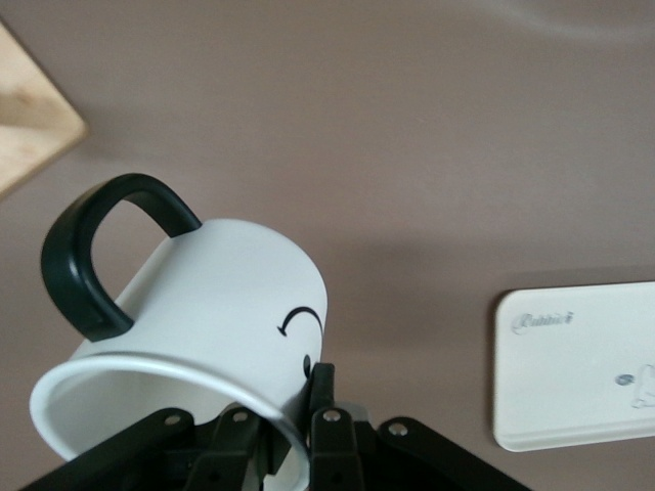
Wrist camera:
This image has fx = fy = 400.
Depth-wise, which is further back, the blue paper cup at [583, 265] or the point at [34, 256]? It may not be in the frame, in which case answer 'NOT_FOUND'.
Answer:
NOT_FOUND
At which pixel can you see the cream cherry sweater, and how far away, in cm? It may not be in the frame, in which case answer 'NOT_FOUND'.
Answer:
NOT_FOUND
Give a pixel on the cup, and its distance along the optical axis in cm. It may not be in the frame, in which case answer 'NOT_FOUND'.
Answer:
[235, 297], 13.9 centimeters
